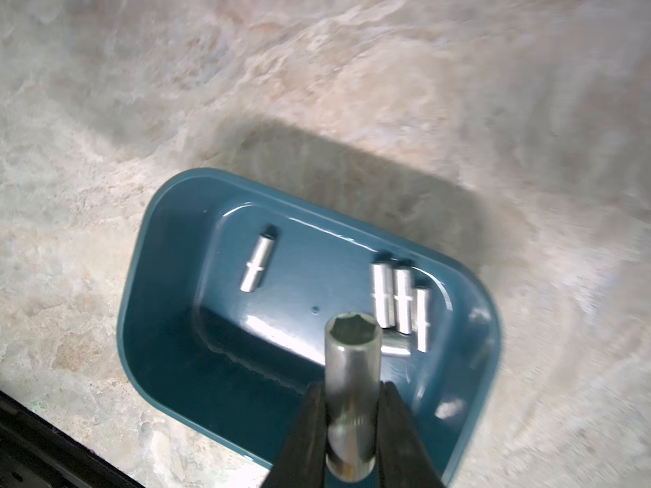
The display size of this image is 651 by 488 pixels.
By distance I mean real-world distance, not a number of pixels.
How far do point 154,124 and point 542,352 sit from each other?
367 millimetres

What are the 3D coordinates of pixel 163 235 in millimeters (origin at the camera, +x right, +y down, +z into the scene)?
(-117, -6, 209)

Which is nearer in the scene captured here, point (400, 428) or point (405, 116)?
point (400, 428)

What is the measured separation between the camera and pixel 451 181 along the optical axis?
0.207m

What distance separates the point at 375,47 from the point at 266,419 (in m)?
0.276

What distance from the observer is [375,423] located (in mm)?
79

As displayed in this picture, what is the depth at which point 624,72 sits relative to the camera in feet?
0.587

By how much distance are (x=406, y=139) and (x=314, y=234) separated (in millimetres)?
102

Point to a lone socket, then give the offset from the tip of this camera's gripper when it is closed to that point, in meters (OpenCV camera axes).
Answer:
(258,263), offset (-0.064, -0.034, 0.144)

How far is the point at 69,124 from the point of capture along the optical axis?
0.875ft

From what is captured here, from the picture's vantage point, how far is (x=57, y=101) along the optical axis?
10.49 inches

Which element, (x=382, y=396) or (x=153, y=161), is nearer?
(x=382, y=396)

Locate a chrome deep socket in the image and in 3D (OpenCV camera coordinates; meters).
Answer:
(354, 359), at (0.008, 0.027, 0.069)

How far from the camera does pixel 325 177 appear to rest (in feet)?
0.743

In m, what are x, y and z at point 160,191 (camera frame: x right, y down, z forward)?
(-0.110, -0.033, 0.192)

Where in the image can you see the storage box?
(161, 338)

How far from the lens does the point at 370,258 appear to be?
0.725 ft

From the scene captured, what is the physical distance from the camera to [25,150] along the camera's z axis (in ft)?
0.912

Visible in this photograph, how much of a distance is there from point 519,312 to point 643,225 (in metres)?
0.104

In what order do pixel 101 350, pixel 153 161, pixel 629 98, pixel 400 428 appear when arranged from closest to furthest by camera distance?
1. pixel 400 428
2. pixel 629 98
3. pixel 153 161
4. pixel 101 350
